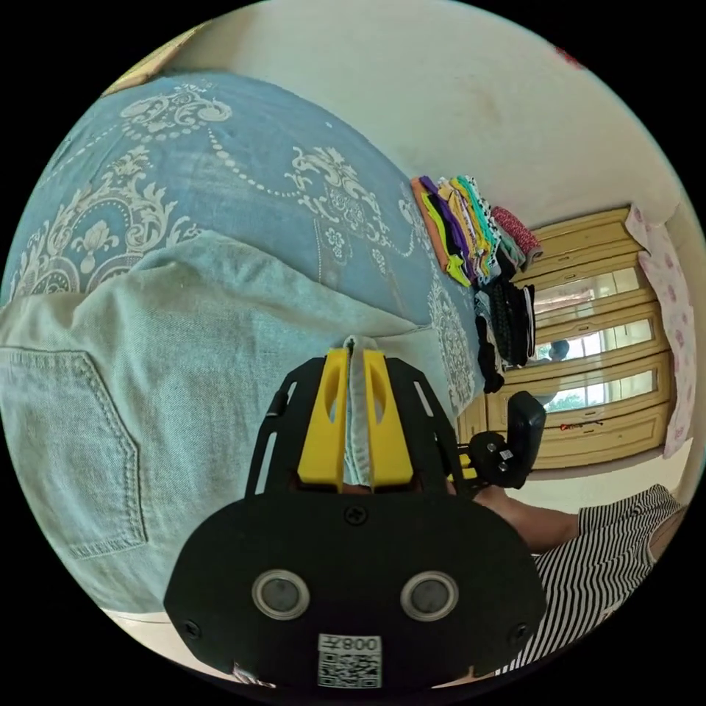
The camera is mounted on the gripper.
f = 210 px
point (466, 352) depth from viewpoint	29 inches.
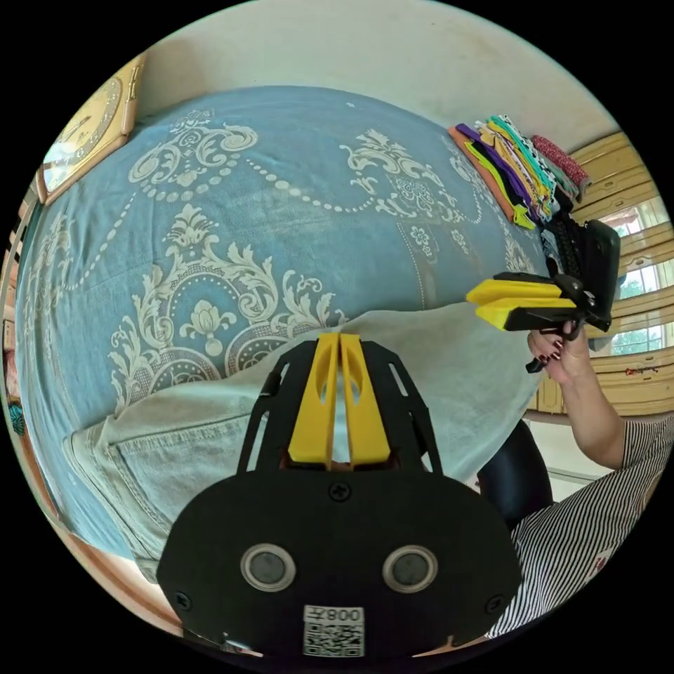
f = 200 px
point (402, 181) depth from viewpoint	12 inches.
